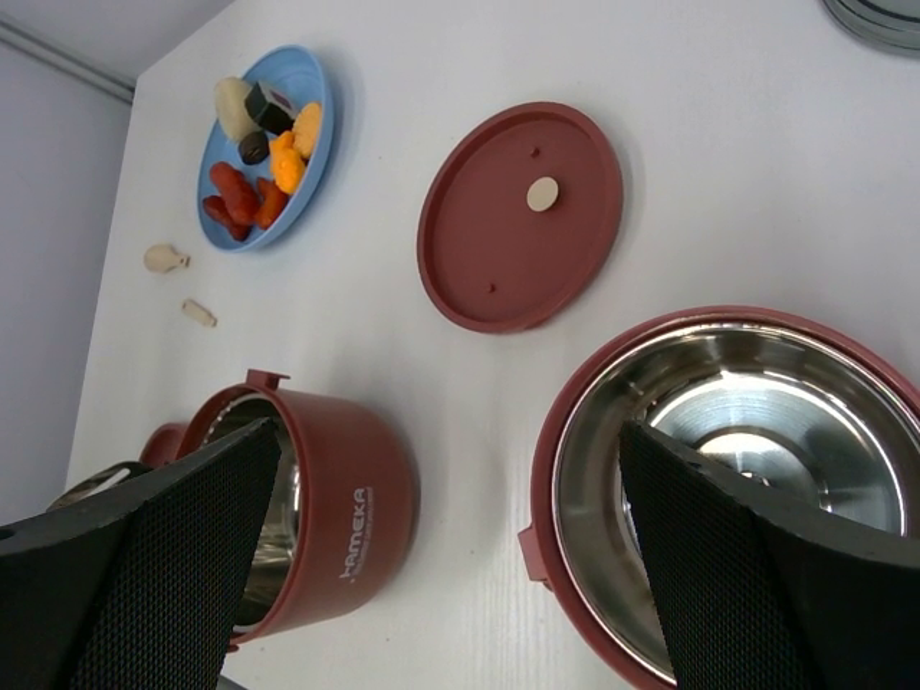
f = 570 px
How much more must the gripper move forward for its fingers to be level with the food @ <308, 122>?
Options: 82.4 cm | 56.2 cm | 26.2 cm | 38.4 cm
38.4 cm
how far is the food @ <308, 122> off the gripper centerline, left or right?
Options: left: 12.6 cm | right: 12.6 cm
left: 12.6 cm
